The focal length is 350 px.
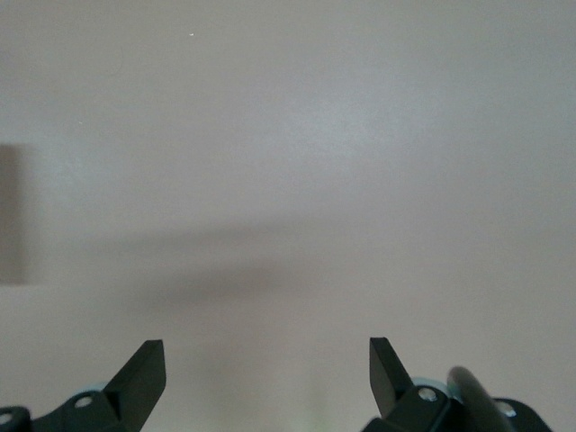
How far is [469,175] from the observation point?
0.601m

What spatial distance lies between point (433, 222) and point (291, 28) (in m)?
0.411

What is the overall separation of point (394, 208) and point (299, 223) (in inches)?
6.66

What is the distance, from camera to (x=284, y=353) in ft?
2.120

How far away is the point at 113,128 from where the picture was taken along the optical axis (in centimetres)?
59.9

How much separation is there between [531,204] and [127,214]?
71.3 cm

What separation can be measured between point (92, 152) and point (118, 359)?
15.15 inches

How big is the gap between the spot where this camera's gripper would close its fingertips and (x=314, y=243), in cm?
45.9

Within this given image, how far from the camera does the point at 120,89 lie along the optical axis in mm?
590

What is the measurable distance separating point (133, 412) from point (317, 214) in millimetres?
507

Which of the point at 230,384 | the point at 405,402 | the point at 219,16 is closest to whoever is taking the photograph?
the point at 405,402

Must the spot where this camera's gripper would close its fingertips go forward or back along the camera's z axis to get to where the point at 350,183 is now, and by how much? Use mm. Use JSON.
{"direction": "forward", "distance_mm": 442}

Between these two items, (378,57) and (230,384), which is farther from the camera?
(230,384)

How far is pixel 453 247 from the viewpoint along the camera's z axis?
61.7cm

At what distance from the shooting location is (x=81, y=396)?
0.106 m

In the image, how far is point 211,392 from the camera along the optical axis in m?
0.658

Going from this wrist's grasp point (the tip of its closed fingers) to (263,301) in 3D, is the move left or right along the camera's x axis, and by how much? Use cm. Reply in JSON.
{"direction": "left", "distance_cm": 3.8}

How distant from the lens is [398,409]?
0.348ft

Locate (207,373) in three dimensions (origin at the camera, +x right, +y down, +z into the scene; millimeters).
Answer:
(-156, 295, 653)

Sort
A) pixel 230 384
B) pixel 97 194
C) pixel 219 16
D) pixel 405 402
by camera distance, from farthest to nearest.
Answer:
pixel 230 384 → pixel 97 194 → pixel 219 16 → pixel 405 402

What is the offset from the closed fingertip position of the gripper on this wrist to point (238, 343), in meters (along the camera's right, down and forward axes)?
(-0.086, 0.174, 0.481)

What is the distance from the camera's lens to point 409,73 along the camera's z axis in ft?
1.907

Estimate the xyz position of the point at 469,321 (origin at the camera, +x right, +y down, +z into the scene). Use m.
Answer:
(0.328, 0.192, 0.634)

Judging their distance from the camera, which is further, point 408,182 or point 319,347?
point 319,347

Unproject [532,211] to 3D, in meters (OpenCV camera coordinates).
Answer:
(0.426, -0.010, 0.607)

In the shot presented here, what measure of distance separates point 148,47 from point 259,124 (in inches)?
8.89
